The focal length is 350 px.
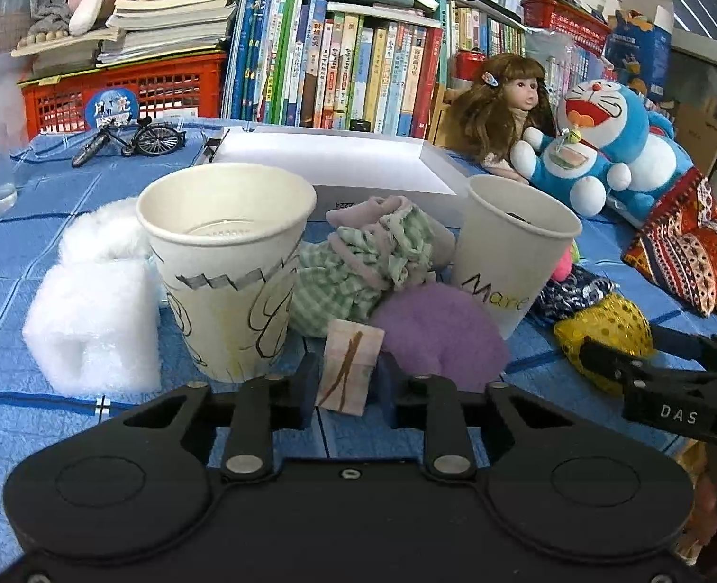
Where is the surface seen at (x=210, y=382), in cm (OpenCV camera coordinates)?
(-7.4, 4.7, 16.4)

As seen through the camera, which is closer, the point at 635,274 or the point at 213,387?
the point at 213,387

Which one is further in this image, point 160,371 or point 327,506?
point 160,371

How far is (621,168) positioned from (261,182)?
0.47m

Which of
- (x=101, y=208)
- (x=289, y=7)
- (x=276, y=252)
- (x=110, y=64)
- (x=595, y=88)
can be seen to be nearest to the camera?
(x=276, y=252)

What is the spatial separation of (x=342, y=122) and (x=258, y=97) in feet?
0.53

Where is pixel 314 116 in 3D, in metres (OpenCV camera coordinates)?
(-0.074, -0.302, 0.556)

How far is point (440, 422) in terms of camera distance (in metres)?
0.08

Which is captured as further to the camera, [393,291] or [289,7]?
[289,7]

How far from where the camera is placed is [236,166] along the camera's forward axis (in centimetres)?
15.6

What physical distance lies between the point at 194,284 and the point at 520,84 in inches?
23.33

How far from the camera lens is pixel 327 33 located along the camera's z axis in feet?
1.52

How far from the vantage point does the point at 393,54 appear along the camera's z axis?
1.701 feet

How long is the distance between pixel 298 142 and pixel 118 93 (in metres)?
0.32

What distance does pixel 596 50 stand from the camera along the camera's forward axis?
21.27 inches

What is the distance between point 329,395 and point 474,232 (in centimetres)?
11.3

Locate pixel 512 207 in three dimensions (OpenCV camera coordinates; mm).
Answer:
(102, -55, 215)

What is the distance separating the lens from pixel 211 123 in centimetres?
46.3

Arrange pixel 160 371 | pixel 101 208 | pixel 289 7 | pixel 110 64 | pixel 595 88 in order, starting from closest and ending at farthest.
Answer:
pixel 160 371 → pixel 101 208 → pixel 110 64 → pixel 595 88 → pixel 289 7

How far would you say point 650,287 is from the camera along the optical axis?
329 mm

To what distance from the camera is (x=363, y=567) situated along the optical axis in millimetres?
38

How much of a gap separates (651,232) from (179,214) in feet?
1.77

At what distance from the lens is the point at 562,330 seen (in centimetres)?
21.4
